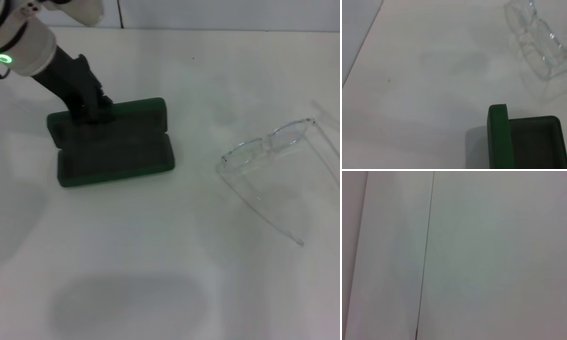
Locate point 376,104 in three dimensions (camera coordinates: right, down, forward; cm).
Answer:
(-10.9, 2.7, 30.9)

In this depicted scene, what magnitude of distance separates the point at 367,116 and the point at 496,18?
0.795ft

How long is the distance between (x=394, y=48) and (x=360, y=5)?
0.08 meters

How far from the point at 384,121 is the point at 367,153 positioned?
0.05 metres

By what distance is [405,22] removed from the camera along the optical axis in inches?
14.33

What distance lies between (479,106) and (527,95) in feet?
0.21

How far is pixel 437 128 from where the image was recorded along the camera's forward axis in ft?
0.92

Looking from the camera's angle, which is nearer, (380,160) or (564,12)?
(380,160)

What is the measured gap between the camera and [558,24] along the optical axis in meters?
0.32

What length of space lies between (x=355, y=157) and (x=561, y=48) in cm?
31.4

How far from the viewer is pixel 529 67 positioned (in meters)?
0.30

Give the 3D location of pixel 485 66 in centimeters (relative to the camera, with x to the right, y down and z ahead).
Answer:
(4.8, -2.8, 30.9)

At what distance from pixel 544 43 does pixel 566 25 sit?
44 millimetres

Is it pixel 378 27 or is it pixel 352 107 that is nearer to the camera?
pixel 352 107

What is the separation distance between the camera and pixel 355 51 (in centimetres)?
33.9

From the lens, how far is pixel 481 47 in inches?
12.68

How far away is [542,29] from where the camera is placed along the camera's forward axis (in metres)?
0.32

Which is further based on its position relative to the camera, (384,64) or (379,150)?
(384,64)

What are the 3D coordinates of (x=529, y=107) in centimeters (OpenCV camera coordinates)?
(9.9, 2.9, 27.5)

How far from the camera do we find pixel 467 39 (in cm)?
33.3

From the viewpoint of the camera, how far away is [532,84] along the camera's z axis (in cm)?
28.7
